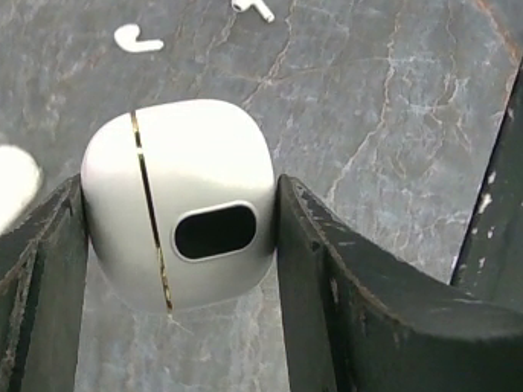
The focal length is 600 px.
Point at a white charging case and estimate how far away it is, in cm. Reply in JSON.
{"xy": [179, 183], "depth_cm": 12.9}
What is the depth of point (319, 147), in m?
0.351
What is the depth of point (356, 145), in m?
0.351
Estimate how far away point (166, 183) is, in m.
0.129
